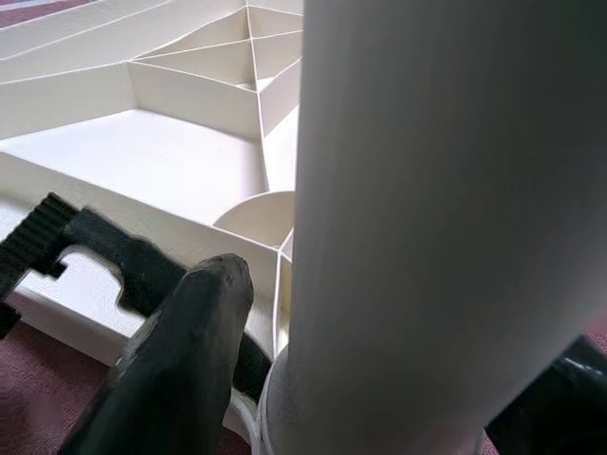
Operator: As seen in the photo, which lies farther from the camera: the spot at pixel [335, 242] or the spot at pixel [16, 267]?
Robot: The spot at pixel [16, 267]
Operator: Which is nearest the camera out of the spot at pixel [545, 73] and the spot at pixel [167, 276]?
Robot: The spot at pixel [545, 73]
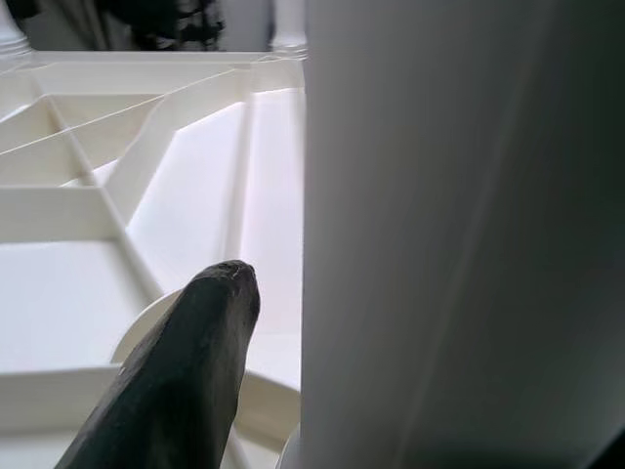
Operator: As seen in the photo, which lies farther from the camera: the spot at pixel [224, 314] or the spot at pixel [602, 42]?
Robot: The spot at pixel [224, 314]
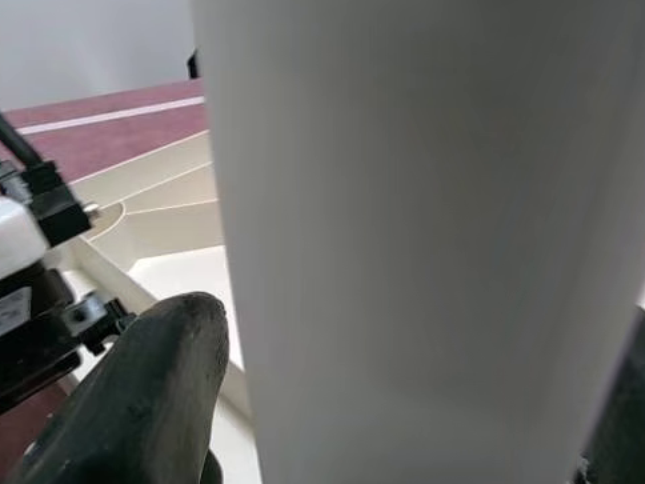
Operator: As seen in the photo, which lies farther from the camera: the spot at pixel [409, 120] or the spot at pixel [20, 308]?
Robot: The spot at pixel [20, 308]
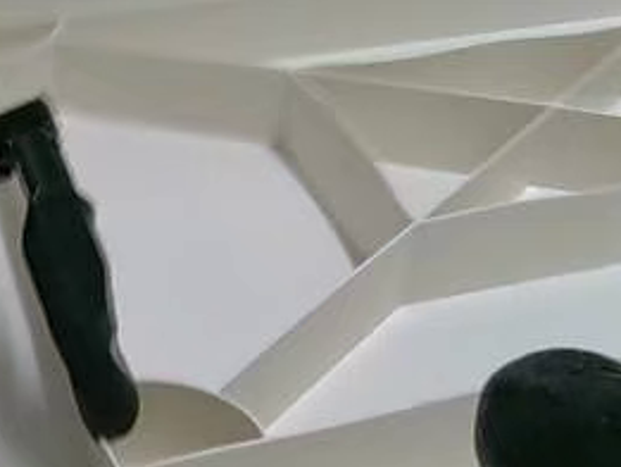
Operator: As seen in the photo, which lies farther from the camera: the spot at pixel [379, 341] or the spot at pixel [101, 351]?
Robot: The spot at pixel [379, 341]
